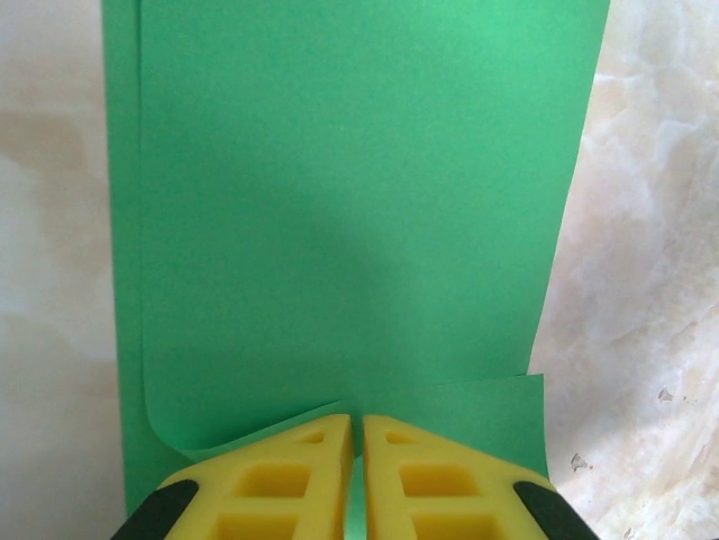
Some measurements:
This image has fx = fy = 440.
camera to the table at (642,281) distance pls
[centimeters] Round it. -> 14 centimeters.
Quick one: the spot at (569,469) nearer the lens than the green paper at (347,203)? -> Nope.
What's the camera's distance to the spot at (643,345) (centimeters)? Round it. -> 15 centimeters.
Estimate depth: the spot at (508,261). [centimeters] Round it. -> 10 centimeters.
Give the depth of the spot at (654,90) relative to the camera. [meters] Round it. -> 0.11 meters.
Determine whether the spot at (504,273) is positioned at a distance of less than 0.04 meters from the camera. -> Nope.
